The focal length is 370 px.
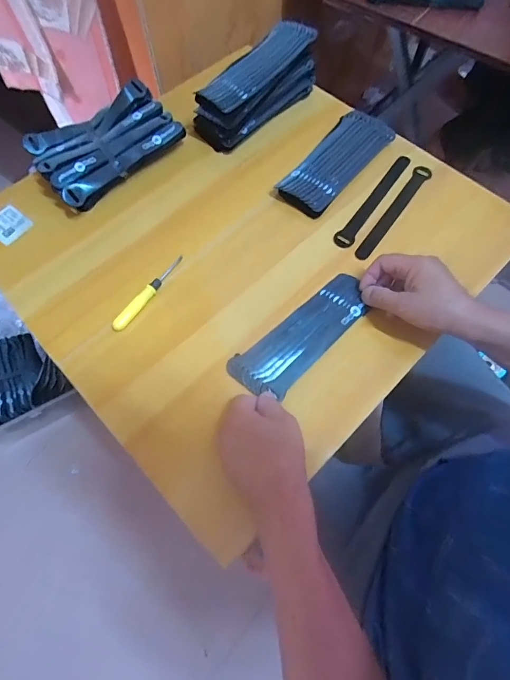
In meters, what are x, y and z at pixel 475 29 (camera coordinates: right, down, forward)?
(0.411, -0.580, 0.696)

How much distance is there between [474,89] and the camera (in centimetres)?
103.0

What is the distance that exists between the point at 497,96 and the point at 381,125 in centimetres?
74.8

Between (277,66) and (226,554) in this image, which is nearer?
(226,554)

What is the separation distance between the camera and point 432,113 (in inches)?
42.88

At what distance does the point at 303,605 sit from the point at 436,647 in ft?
0.301

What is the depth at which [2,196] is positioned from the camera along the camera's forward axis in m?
0.546

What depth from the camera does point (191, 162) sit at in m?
0.567

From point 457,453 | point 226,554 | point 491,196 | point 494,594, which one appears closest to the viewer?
point 494,594

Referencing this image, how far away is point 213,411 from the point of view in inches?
16.42

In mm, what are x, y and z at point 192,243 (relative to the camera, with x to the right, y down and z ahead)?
(-91, -141, 541)

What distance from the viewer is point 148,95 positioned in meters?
0.550

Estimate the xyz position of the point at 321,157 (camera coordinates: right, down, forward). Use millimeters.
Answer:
(98, -269, 549)

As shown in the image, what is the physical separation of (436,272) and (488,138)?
1.071 m

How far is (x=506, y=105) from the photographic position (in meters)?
1.064

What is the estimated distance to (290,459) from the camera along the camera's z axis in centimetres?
33.3

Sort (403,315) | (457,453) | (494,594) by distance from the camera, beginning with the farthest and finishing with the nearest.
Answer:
(457,453) → (403,315) → (494,594)

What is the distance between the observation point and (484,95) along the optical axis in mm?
1042

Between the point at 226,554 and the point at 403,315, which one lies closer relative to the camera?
the point at 226,554

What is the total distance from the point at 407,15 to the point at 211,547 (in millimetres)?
916

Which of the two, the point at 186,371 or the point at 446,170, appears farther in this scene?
the point at 446,170

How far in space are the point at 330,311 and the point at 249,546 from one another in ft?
0.908

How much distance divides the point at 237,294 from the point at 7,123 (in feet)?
4.378
